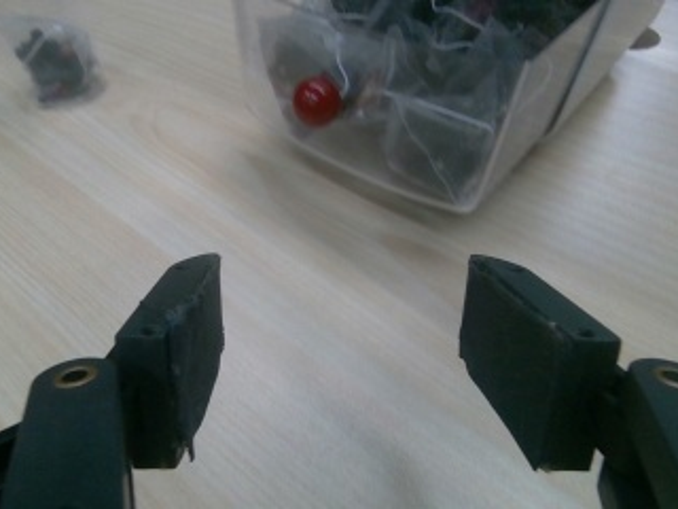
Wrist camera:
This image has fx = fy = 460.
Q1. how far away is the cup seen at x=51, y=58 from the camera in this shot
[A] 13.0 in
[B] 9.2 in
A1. B

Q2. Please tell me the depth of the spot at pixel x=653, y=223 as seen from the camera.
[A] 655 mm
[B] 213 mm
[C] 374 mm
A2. B

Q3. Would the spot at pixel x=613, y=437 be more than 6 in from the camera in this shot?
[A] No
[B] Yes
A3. A

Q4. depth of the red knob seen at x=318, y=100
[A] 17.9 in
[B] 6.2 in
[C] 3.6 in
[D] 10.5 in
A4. B

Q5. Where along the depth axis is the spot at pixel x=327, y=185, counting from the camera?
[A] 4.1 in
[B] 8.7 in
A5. B

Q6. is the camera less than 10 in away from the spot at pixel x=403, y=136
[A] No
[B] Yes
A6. B

